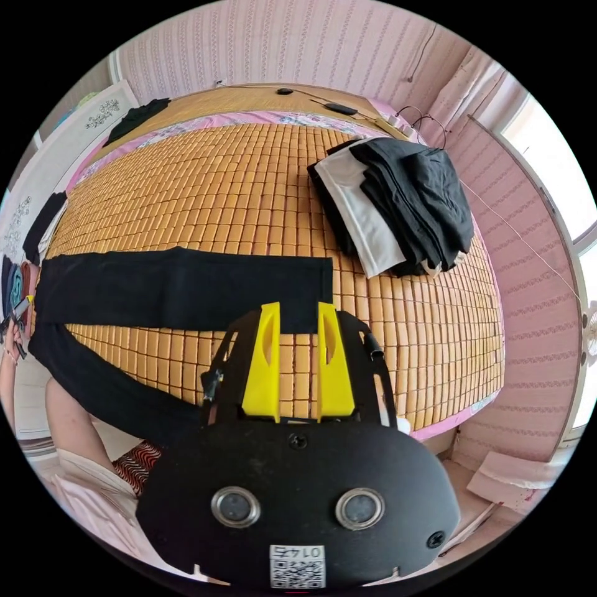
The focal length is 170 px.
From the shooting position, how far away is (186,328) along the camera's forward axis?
232mm

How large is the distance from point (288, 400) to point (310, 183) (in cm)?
41.5

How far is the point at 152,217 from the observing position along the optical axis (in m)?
0.273

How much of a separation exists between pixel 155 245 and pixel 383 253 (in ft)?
1.355

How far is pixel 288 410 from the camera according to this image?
0.738ft

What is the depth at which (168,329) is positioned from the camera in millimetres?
228

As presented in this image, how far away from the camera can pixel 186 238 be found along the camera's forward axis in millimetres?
265

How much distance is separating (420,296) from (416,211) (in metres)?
0.158

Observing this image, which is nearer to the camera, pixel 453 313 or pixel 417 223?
pixel 417 223

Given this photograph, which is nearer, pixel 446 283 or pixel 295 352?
pixel 295 352

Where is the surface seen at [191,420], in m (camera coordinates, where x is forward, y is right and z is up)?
(0.199, -0.163, -0.174)

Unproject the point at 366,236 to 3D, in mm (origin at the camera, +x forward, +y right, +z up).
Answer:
(248, 104, 107)

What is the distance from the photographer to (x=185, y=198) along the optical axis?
290 mm

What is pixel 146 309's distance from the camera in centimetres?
22.8

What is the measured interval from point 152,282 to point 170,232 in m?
0.105

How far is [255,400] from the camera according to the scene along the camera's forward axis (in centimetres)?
6.1

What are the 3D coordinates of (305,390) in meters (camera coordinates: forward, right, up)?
(0.235, 0.008, -0.124)

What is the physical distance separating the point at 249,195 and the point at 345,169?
192 mm

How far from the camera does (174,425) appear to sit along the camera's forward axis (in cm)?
19.2

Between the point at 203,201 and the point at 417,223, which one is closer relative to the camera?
the point at 417,223

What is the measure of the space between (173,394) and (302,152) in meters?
0.597
